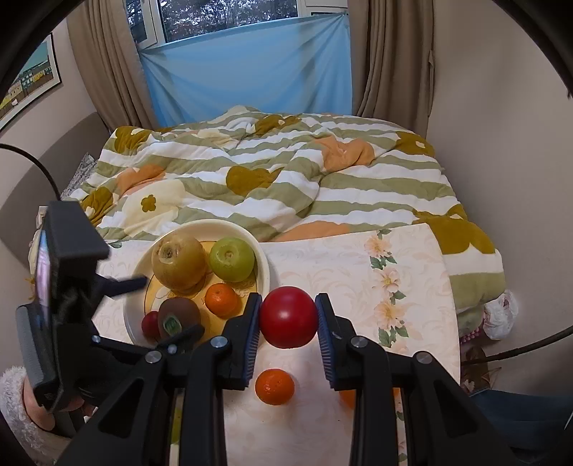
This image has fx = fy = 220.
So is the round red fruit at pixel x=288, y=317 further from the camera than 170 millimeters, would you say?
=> no
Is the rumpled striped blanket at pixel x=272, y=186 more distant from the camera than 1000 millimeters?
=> no
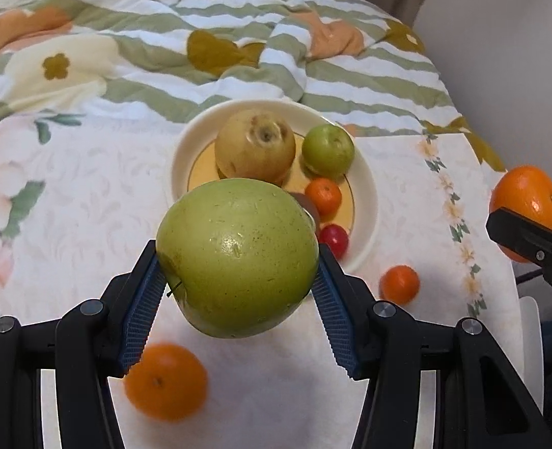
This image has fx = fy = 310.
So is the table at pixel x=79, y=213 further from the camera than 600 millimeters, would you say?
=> no
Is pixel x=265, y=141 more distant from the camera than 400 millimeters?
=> no
